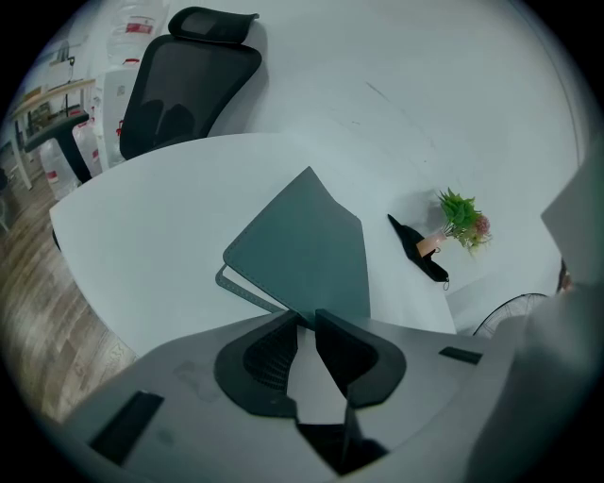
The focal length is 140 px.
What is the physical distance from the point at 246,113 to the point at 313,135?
10.84 inches

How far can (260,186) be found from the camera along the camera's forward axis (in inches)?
7.65

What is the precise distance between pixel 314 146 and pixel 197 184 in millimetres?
446

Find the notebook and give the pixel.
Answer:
(303, 240)

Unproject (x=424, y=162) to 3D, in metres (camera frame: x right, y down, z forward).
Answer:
(0.422, -0.278, 0.379)

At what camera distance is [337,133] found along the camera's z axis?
40.9cm

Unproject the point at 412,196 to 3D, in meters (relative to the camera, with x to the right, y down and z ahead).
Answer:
(0.420, -0.174, 0.465)

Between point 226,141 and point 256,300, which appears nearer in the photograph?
point 256,300

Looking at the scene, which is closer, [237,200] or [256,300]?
[256,300]

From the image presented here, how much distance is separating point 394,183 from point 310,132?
0.351m

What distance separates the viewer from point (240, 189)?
0.169 m

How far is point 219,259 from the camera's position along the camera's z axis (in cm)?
10.9

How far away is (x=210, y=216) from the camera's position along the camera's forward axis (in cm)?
12.7

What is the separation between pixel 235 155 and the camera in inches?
8.25

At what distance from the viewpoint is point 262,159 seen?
24.6 centimetres

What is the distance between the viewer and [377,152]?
412 millimetres

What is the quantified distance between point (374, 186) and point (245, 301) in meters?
0.556

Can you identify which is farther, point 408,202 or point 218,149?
point 408,202
